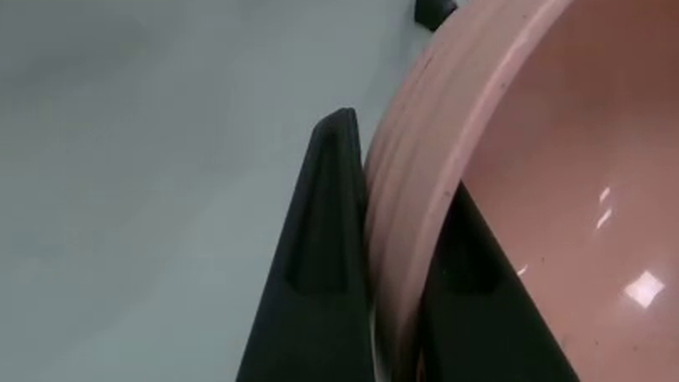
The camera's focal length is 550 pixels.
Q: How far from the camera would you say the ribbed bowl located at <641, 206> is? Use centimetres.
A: roughly 15.6 centimetres
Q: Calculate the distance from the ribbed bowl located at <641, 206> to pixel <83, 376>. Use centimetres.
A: roughly 31.6 centimetres
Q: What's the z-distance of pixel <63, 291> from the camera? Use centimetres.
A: roughly 28.0 centimetres
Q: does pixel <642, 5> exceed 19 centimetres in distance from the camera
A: no
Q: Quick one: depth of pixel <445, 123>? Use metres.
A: roughly 0.077 metres
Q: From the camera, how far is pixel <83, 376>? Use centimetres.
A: roughly 33.2 centimetres
